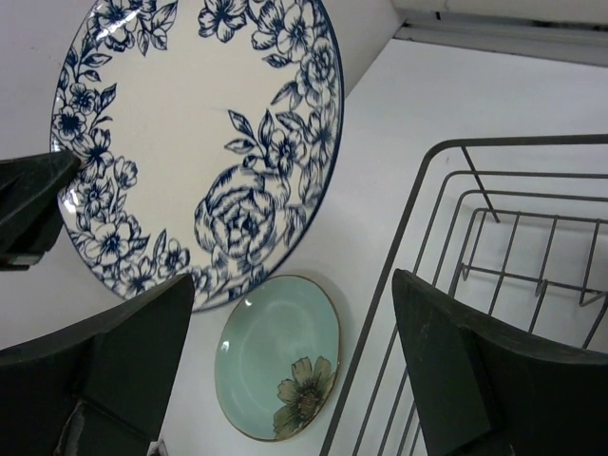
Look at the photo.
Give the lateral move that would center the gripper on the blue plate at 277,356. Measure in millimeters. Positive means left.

+29

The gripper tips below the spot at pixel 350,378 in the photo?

no

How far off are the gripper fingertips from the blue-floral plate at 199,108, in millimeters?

127

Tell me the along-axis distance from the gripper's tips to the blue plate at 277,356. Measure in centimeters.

10.0

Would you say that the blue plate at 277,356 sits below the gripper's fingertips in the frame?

yes

